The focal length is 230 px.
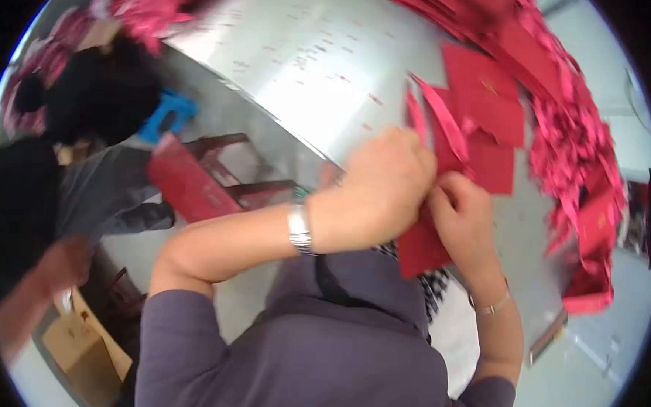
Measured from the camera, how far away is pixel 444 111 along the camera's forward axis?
0.738ft

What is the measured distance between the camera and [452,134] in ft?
0.740

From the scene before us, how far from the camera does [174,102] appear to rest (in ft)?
2.740

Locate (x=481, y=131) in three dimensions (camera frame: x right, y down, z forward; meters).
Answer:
(0.202, -0.097, 0.232)

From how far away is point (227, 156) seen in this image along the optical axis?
36.45 inches

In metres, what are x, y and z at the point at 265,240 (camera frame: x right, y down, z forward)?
(-0.053, 0.032, 0.193)

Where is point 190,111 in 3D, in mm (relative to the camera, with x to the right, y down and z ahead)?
(-641, -452, 881)

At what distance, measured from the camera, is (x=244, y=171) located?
0.923 metres

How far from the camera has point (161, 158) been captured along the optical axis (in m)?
0.517

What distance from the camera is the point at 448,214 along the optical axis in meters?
0.200

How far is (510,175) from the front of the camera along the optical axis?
241 mm

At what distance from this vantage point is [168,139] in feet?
1.680
